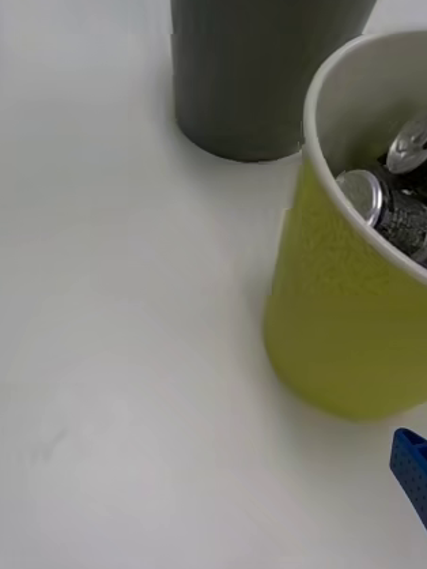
Between the green bin located at (369, 297) and pixel (299, 12), the one lying at greater depth is pixel (299, 12).
From the lens, the gray bin located at (260, 10) is about 408 millimetres away.
Measured point to point, pixel (329, 355) and the green bin located at (369, 297) are 93 millimetres apart.
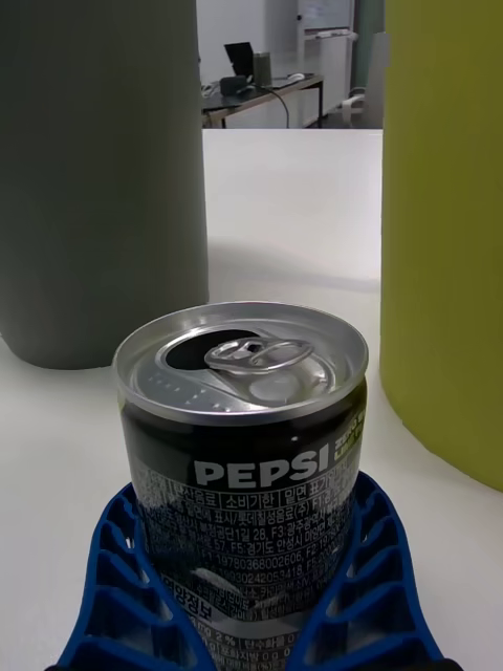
Between the green bin located at (444, 232) and the gray bin located at (100, 179), the one lying at greater depth is the gray bin.
From the lens, pixel (64, 481) is about 196 millimetres away.
Measured point to point, the gray bin located at (100, 179) and the green bin located at (444, 232) are 159 millimetres apart.
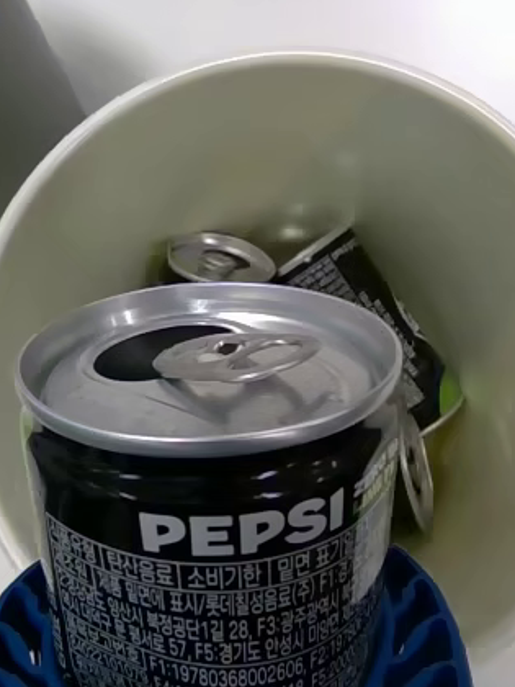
Between pixel (510, 84) and pixel (481, 206), the one lying at greater depth is pixel (510, 84).
From the lens, pixel (512, 290) is about 246 millimetres away.
Measured point to point, pixel (448, 493) and pixel (510, 84) are 301 millimetres apart.
